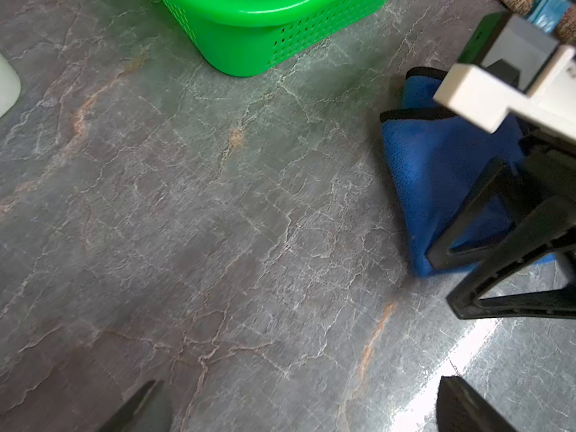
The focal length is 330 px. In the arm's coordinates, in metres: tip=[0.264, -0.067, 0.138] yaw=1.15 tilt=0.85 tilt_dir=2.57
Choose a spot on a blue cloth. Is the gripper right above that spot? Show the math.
Blue cloth: at (423, 167)
Where the gripper would land: (271, 365)
Error right in the picture ≈ 0.108 m
Error up in the picture ≈ 0.127 m
Picture right, in the arm's axes = (cos(yaw), sin(yaw)) = (cos(1.15), sin(1.15)) = (0.408, 0.913)
Picture up, in the arm's axes = (-sin(yaw), cos(yaw)) = (-0.913, 0.408)
Move = error right × picture right + error up × picture up = 0.108 × (0.408, 0.913) + 0.127 × (-0.913, 0.408) = (-0.072, 0.150) m
Goal = tip + move = (0.264, -0.067) + (-0.072, 0.150) = (0.192, 0.083) m
Distance to move = √((-0.072)² + 0.150²) = 0.166 m
Lined up (within 0.02 m)? 0.166 ≥ 0.02, so no
